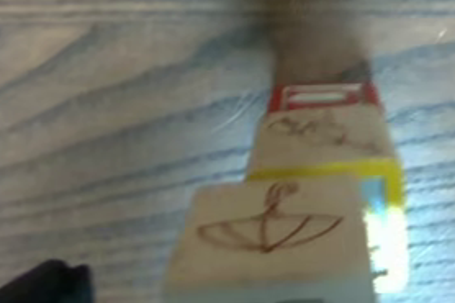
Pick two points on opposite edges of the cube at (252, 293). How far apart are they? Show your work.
True size ≈ 2.9 cm
Edge pixels: (164, 300), (370, 285)
Size in the image = √((370 − 164)² + (300 − 285)²) = 207 px
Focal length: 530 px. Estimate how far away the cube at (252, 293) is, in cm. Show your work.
Distance = focal length × true size ÷ size in the image = 530 × 2.9 ÷ 207 = 7.4 cm
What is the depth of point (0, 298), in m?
0.075
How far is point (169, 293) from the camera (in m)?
0.074
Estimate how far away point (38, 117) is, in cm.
16.3
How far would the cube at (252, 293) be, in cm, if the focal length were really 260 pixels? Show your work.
Distance = focal length × true size ÷ size in the image = 260 × 2.9 ÷ 207 = 3.6 cm
